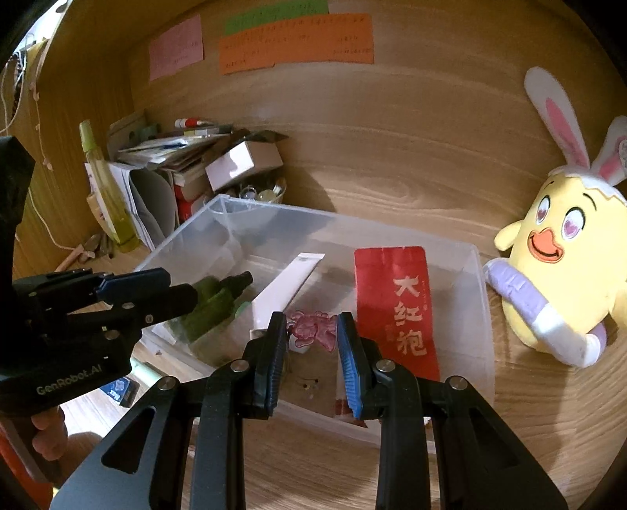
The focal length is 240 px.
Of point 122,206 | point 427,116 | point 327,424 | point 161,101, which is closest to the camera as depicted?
point 327,424

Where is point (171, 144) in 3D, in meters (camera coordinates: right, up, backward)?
(-0.166, 0.139, -0.233)

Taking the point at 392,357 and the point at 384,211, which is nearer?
the point at 392,357

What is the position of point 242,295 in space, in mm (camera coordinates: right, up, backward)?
(-67, -35, -239)

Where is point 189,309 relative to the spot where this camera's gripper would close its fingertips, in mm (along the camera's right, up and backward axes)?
(-74, 6, -5)

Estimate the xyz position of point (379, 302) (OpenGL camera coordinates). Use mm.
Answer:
(48, -28, -157)

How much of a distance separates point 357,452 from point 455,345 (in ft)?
0.358

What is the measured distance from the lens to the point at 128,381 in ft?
0.510

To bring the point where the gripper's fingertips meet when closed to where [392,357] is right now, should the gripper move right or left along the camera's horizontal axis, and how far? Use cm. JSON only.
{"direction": "right", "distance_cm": 5.3}

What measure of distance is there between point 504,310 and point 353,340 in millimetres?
197

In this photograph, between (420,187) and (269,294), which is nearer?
(269,294)

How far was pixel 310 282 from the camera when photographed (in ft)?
0.817

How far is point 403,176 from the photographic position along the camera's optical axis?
26.0cm

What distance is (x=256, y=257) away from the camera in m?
0.279

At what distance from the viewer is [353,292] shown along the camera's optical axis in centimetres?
23.6

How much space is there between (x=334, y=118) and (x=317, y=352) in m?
0.250

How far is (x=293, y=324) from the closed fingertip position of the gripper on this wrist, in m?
0.010

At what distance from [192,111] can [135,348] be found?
352 mm

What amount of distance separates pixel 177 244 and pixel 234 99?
22.5 centimetres

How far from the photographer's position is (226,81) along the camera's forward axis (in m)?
0.257

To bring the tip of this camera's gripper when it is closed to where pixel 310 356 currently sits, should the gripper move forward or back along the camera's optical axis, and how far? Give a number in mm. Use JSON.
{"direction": "forward", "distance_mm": 58}

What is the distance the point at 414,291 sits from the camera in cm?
15.5

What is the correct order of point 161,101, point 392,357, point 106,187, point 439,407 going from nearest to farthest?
1. point 439,407
2. point 392,357
3. point 106,187
4. point 161,101

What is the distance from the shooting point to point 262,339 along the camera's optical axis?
9.9cm

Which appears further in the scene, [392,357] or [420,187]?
[420,187]

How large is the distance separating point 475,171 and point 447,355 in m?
0.200

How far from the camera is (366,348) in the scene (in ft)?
0.297
